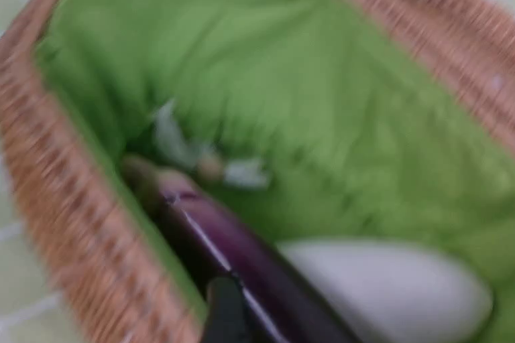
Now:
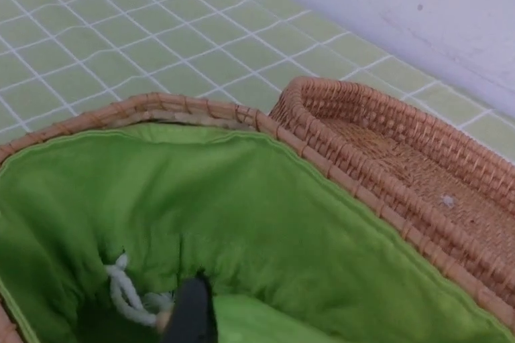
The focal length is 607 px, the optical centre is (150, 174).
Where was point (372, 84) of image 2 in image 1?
out of view
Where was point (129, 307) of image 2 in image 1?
[169, 153]
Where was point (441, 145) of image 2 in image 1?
[498, 28]
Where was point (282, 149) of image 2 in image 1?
[345, 6]
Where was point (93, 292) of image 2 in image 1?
[136, 136]
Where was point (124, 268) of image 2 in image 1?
[168, 116]
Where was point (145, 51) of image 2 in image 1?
out of view
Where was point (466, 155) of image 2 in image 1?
out of view
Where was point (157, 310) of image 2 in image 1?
[196, 159]
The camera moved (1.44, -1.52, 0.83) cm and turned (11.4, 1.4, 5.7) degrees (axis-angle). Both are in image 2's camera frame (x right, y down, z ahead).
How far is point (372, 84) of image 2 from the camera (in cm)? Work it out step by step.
Match in image 1: out of view, so can't triangulate
Depth by eye ~ 51.3 cm
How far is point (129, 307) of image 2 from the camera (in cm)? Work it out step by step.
Match in image 1: (169, 153)
Lens distortion: small
Without the rotation = (169, 153) rotated by (-11.4, -1.4, -5.7) degrees = (158, 273)
Shift in y = 273 - 307 = -34 px
Pixels from centre = 273 - 174 = 99 px
Depth = (focal length * move down - pixels from centre * move ahead) / shift = (607 * (-1.52) - 99 * 0.83) / (-34) = (-922.64 - 82.17) / (-34) = -1004.81 / (-34) = 29.6 cm
